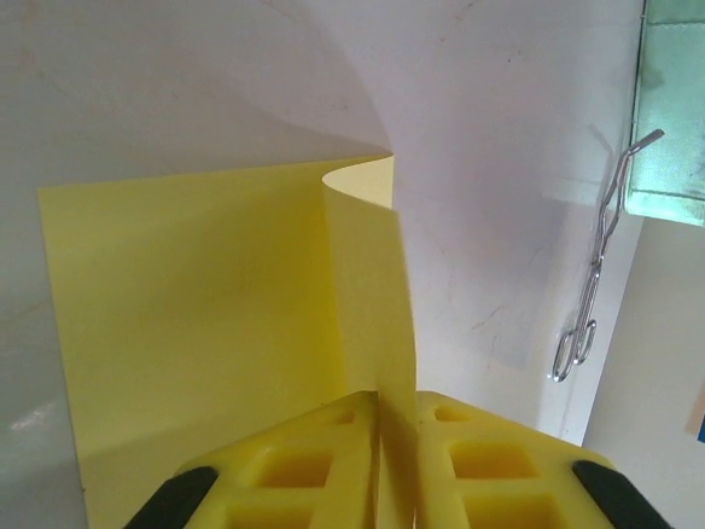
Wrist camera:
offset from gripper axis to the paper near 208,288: left: 0.042 m and up: 0.016 m
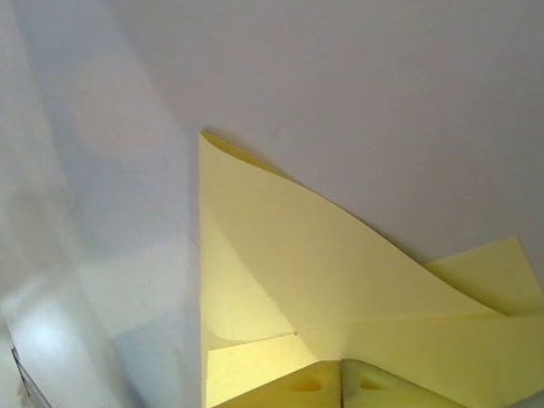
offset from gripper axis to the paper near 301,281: left: 0.009 m and up: 0.020 m
